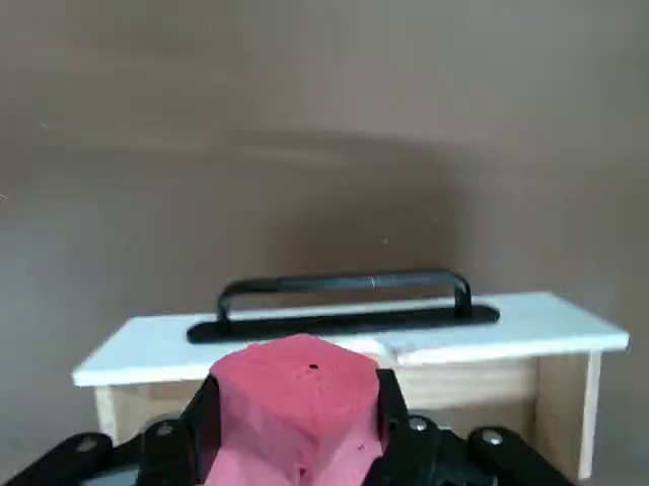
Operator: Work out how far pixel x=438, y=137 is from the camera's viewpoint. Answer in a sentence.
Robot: From the lens, pixel x=438, y=137 is about 382 mm away.
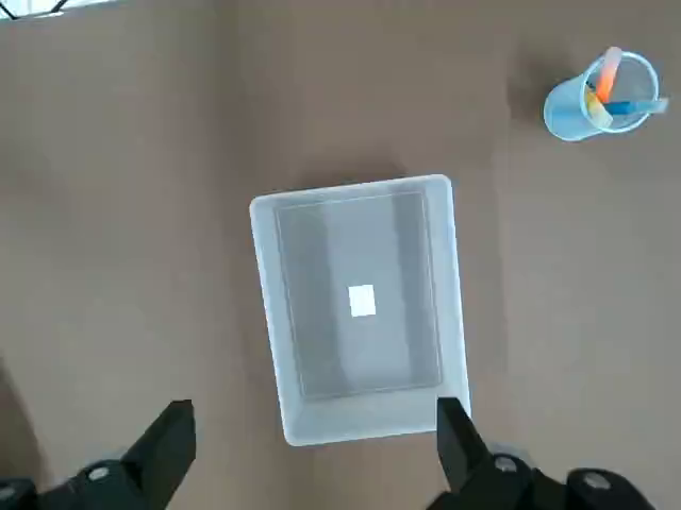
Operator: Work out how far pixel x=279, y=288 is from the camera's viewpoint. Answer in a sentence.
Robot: From the lens, pixel x=279, y=288 is about 569 mm away.
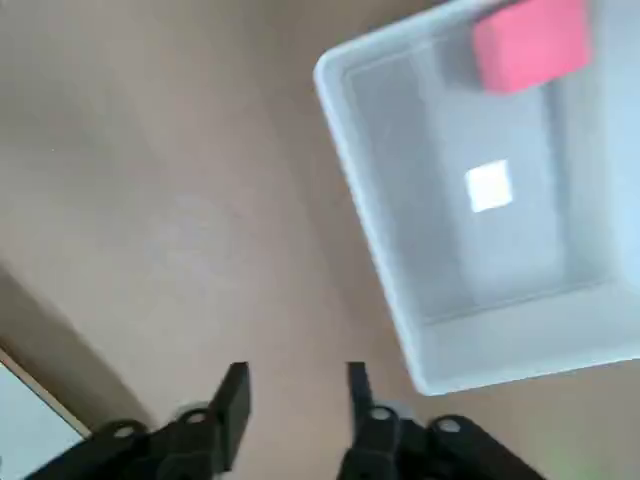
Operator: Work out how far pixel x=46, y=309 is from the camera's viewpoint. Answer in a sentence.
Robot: From the lens, pixel x=46, y=309 is about 519 mm away.
